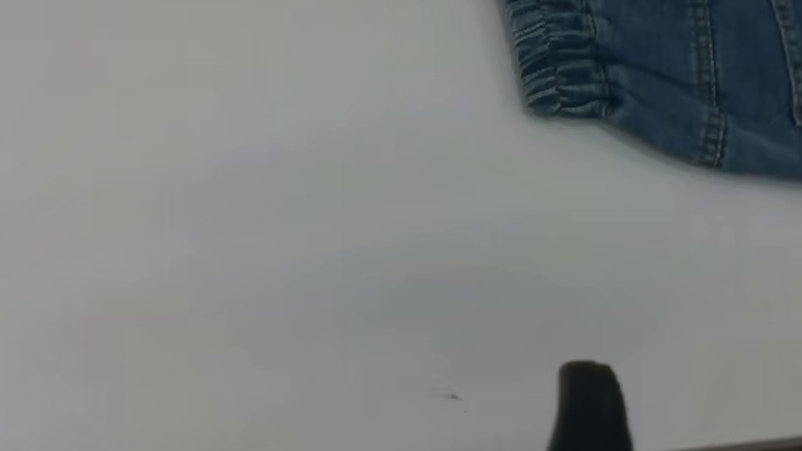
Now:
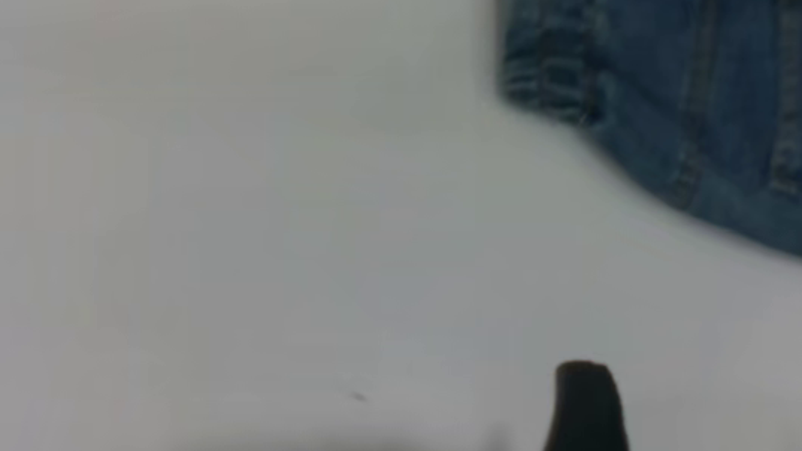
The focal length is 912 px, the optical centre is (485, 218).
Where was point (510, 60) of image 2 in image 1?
[526, 75]
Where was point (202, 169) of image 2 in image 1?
[280, 228]
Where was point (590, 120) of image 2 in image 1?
[610, 108]
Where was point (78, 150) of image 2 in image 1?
[174, 235]
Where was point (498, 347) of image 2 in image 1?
[572, 324]
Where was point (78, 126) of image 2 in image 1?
[171, 216]
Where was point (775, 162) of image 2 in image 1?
[797, 105]
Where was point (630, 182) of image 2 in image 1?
[665, 157]
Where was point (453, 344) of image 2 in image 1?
[530, 329]
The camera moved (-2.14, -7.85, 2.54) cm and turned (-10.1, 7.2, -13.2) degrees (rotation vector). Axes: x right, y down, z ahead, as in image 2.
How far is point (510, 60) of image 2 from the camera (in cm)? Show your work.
In image 1: (526, 75)
Lens distortion: small
With the camera's turn undone = (526, 75) rotated by (10.1, -7.2, 13.2) degrees = (463, -94)
Disparity in y = -94 - 60 = -154 px
Pixels from centre = -94 - 218 = -312 px
Depth = (focal length * move down - pixels from centre * move ahead) / disparity = (912 * (-7.85) - (-312) * 2.54) / (-154) = (-7159.2 - (-792.48)) / (-154) = -6366.72 / (-154) = 41.3 cm
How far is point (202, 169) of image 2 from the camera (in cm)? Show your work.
In image 1: (280, 228)
Lens distortion: small
With the camera's turn undone = (280, 228) rotated by (10.1, -7.2, 13.2) degrees = (174, 0)
Disparity in y = 0 - 169 = -169 px
Pixels from centre = 0 - 218 = -218 px
Depth = (focal length * move down - pixels from centre * move ahead) / disparity = (912 * (-7.85) - (-218) * 2.54) / (-169) = (-7159.2 - (-553.72)) / (-169) = -6605.48 / (-169) = 39.1 cm
